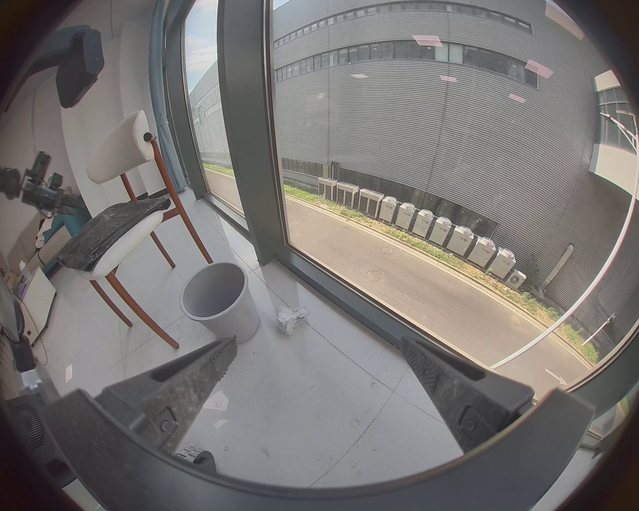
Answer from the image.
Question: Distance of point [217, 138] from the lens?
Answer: approximately 997 mm

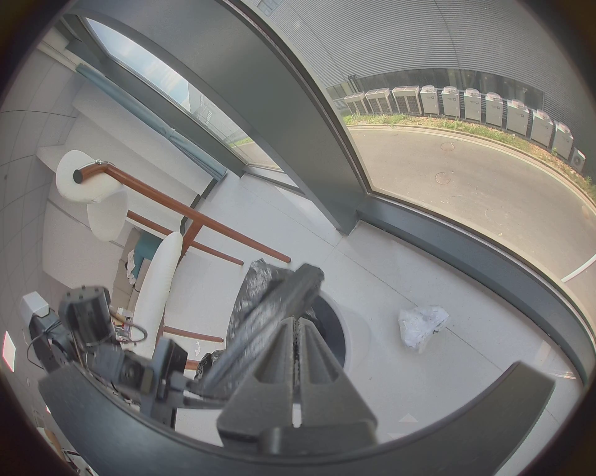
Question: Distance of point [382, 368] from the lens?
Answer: approximately 305 mm

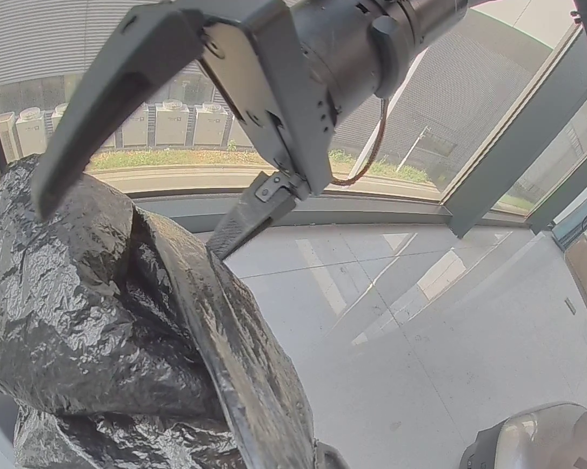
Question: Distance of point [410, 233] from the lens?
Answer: approximately 963 mm

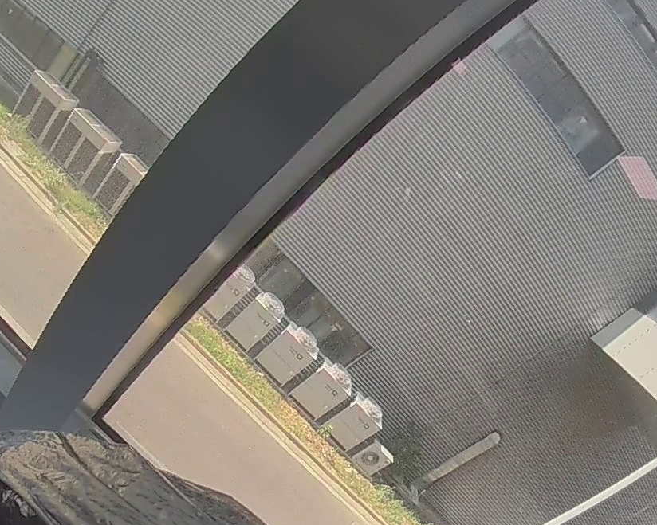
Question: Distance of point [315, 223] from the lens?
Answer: approximately 419 mm

